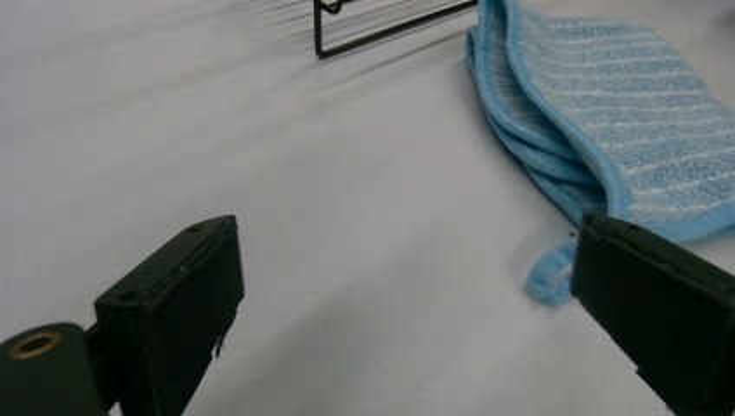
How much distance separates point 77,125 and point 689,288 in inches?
9.53

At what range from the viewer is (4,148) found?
174mm

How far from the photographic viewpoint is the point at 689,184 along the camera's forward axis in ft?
0.586

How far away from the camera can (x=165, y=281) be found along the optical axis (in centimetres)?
6.6

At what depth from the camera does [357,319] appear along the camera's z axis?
14.4 cm

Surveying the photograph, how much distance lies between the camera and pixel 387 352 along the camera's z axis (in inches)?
5.43

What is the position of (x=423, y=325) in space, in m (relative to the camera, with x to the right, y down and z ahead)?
(0.022, 0.045, 0.146)

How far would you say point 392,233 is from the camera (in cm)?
16.9

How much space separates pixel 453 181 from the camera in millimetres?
191

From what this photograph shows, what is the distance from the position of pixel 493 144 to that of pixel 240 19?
191 mm

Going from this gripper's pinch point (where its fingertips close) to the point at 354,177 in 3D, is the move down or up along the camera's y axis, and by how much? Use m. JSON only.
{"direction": "up", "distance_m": 0.023}

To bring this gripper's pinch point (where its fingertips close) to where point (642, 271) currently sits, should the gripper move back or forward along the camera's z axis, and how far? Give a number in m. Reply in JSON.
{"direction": "back", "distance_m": 0.042}

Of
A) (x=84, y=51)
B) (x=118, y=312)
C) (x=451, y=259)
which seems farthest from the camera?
(x=84, y=51)

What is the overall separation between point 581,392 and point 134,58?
0.282 m

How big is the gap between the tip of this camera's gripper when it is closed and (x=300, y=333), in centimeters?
5.8

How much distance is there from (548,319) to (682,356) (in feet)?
0.296

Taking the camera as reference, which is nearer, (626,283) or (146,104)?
(626,283)

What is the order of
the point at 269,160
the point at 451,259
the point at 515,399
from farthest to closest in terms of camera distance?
the point at 269,160, the point at 451,259, the point at 515,399

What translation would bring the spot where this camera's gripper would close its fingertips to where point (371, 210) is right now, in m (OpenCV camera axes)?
(-0.008, -0.006, 0.061)

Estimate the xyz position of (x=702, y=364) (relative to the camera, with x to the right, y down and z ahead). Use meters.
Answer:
(0.055, 0.026, 0.062)

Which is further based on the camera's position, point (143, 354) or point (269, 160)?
point (269, 160)

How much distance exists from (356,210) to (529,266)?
0.081m

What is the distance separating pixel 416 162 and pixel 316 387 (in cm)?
11.7

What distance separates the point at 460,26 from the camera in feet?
0.938

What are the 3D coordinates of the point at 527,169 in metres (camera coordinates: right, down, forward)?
(0.084, -0.021, 0.197)

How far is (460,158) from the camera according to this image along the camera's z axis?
20.1 centimetres
